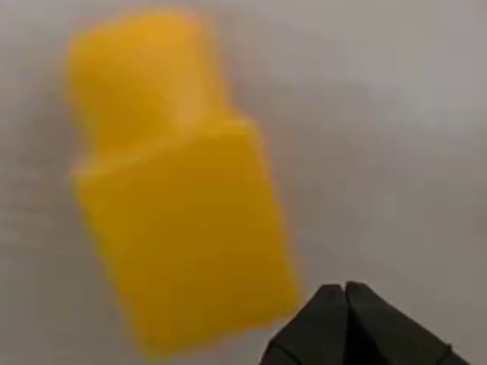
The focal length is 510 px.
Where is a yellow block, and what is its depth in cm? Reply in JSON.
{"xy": [172, 173], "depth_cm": 9.6}
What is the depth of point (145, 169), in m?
0.10
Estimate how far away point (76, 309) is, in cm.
11.8
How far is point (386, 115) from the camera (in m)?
0.12
